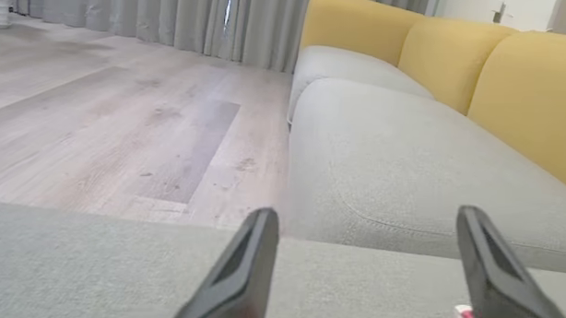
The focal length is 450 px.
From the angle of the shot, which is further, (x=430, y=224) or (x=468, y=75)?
(x=468, y=75)

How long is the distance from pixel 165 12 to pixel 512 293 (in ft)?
12.547

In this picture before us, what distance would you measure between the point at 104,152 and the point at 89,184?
0.801 ft

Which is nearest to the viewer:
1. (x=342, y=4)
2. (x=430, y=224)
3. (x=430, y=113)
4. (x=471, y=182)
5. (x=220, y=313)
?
(x=220, y=313)

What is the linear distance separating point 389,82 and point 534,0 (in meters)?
0.802

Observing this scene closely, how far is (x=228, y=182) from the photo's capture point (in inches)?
56.62

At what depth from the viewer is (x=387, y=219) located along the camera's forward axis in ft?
1.923

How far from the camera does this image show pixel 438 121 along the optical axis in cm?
114.5

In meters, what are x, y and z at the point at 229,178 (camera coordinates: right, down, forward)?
(-0.161, 0.062, 1.469)

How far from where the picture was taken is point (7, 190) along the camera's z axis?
117.1 cm

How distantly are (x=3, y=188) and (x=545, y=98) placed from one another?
1.379m

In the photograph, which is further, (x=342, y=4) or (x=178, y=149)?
(x=342, y=4)

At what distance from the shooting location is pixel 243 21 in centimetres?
362.0

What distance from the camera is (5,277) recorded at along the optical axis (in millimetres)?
307

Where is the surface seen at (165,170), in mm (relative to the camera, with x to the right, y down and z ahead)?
(-350, 36, 1453)

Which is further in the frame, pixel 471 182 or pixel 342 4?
pixel 342 4

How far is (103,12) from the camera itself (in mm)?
3631

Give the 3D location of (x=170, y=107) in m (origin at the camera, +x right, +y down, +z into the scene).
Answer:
(-0.479, -0.222, 2.088)

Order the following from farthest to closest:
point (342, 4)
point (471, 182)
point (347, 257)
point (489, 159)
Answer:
point (342, 4) > point (489, 159) > point (471, 182) > point (347, 257)

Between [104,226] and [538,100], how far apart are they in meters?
1.153

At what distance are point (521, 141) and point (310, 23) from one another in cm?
184.9

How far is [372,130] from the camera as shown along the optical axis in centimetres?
91.1

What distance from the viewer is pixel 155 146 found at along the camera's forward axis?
5.324ft
